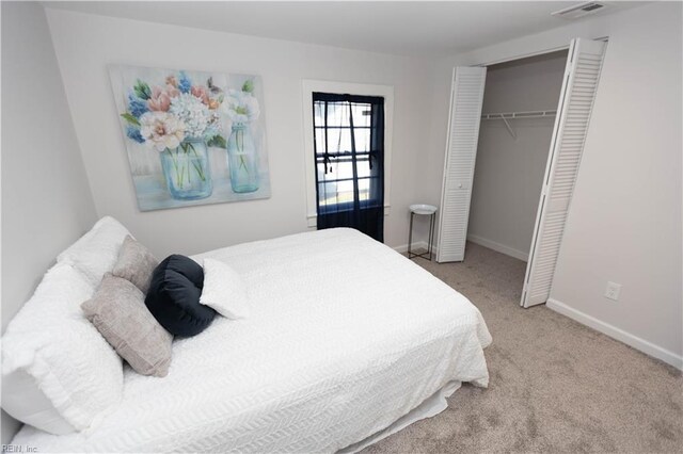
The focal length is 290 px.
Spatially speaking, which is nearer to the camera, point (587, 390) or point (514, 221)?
point (587, 390)

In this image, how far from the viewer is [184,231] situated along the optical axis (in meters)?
2.58

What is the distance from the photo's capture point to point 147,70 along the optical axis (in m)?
2.14

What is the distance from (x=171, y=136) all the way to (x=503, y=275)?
3497 millimetres

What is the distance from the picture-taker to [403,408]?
1511 mm

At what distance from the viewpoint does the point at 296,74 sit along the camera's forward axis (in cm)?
266

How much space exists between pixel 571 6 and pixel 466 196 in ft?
5.96

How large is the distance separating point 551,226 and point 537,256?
271 mm

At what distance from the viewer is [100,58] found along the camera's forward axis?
2.03 meters

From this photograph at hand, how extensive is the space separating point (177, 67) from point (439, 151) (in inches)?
108

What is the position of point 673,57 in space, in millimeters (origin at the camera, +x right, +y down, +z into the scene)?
(1975, -1011, 1742)

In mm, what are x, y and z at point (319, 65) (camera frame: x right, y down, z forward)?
(-204, -1510, 2738)

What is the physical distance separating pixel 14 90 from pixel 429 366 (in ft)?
8.01

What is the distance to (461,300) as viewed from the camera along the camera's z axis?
65.2 inches

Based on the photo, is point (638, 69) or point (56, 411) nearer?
point (56, 411)

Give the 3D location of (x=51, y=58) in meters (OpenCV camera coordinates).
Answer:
(-1.85, -1.08, 1.87)

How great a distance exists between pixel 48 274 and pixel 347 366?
52.3 inches

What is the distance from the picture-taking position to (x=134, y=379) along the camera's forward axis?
113cm

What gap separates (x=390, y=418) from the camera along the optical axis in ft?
4.84

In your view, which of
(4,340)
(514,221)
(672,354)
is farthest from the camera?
(514,221)

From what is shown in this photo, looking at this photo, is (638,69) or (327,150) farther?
(327,150)

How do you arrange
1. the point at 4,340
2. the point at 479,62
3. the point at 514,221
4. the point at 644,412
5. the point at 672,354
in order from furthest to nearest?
the point at 514,221, the point at 479,62, the point at 672,354, the point at 644,412, the point at 4,340

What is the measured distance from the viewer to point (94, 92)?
6.79ft
